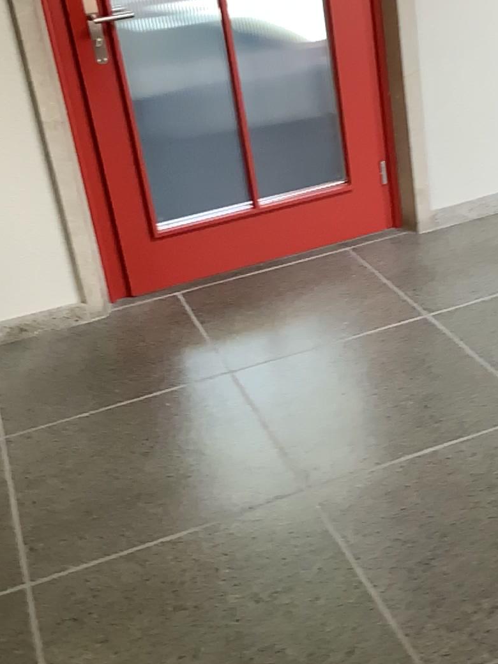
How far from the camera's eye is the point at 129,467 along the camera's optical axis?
108 inches

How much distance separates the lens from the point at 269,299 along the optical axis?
3.56m

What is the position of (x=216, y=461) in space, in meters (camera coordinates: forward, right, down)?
(2.71, -0.08, 0.34)

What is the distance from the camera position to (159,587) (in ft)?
7.56

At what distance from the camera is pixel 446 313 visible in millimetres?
3265

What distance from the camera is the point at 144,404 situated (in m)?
3.03

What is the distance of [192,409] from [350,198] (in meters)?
1.28

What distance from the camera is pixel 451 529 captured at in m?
2.32

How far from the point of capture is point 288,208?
3.80 m

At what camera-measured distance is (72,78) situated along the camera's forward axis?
11.0 ft

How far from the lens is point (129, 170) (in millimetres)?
3555

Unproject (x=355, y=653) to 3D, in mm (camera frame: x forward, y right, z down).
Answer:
(2031, 211, 633)

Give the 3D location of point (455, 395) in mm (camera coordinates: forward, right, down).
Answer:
(2829, 581, 178)
